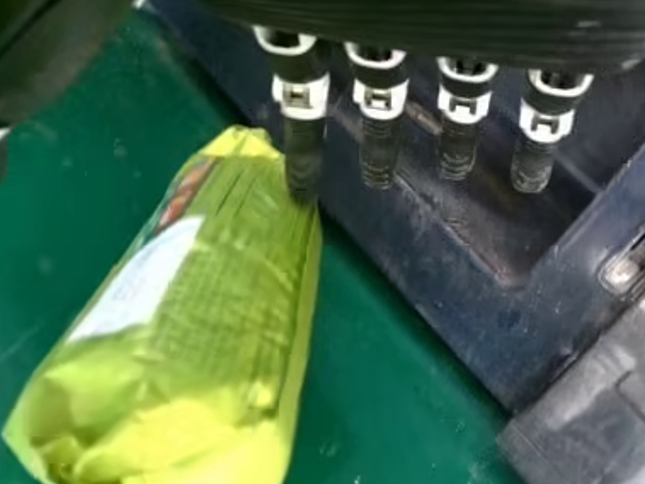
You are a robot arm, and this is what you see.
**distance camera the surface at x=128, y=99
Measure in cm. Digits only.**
26

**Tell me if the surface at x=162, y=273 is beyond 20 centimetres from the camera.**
Nope

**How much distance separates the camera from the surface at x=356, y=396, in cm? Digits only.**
21

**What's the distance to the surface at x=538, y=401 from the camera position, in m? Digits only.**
0.20

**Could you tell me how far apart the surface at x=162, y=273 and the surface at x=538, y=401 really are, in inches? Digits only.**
6

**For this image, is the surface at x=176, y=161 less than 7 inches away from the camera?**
Nope

